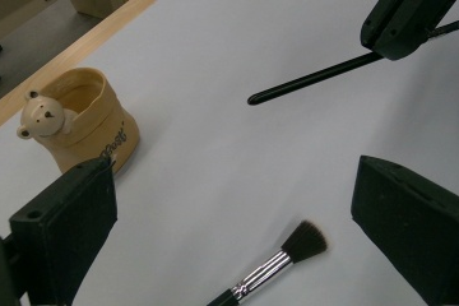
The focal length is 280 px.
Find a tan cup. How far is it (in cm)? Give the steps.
Pixel: (92, 124)
Opposite edges: (47, 148), (118, 100)
Size in the image = √((118 − 47)² + (148 − 100)²) = 86 px
Real size ≈ 6.9 cm
Distance from the camera = focal length × real size ÷ size in the image = 280 × 6.9 ÷ 86 = 22.5 cm
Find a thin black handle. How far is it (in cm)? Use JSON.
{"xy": [310, 79], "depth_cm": 14.6}
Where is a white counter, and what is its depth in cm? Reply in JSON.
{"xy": [209, 145], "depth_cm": 26.8}
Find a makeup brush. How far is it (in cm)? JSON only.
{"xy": [273, 264], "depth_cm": 19.0}
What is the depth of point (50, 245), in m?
0.061
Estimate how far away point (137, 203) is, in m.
0.248
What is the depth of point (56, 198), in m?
0.067
